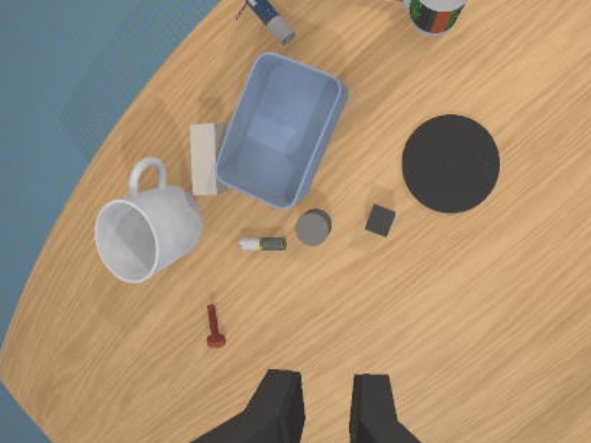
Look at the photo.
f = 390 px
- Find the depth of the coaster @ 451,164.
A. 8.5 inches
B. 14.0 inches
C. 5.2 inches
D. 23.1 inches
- B. 14.0 inches
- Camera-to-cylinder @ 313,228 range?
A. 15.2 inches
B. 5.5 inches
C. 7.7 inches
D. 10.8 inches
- A. 15.2 inches
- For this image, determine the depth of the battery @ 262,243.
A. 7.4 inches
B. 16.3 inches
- B. 16.3 inches
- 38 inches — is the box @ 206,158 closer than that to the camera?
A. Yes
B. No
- A. Yes
